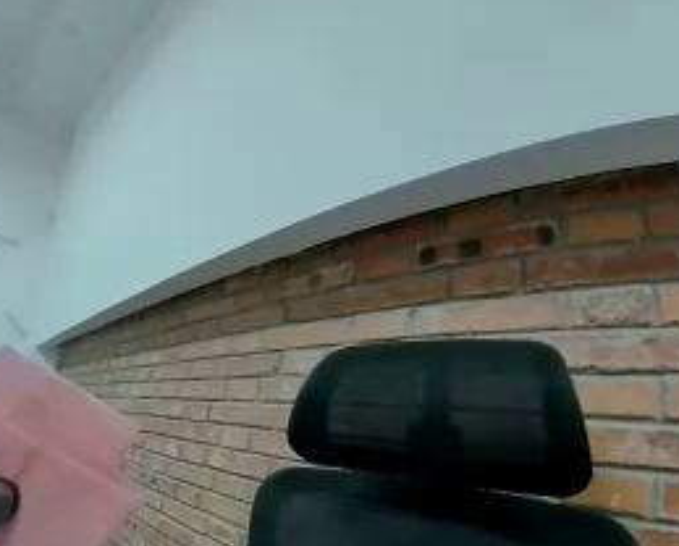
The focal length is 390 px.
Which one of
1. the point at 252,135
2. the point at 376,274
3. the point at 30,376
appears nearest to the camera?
the point at 30,376

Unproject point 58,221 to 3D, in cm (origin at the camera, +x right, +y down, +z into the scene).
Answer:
(-175.0, -44.7, 220.0)

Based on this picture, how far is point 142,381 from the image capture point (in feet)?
4.072

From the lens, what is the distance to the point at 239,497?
2.665 feet

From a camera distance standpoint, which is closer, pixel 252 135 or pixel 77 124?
pixel 252 135

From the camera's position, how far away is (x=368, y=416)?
1.704ft

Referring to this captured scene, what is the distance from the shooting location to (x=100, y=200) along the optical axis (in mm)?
1674

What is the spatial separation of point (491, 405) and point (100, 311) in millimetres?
1367

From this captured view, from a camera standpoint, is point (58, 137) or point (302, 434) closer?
point (302, 434)

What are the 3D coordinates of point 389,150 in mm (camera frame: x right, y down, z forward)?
(87, -204, 720)

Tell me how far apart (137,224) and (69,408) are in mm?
1318

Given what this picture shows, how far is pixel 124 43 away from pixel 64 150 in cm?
98.9

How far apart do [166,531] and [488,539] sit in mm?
918

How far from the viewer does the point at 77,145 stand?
2.402 meters

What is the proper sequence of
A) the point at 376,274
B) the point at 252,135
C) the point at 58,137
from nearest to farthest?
the point at 376,274
the point at 252,135
the point at 58,137

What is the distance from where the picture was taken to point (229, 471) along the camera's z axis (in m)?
0.860

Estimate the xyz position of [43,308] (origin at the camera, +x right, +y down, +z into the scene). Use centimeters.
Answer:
(-173.6, 11.6, 193.6)

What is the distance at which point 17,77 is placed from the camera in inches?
82.35

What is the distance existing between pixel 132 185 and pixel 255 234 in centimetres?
88.2

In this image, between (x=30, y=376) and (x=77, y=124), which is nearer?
(x=30, y=376)

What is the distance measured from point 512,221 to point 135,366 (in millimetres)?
1268

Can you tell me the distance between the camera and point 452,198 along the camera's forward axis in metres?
0.716

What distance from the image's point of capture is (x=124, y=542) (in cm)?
99.6
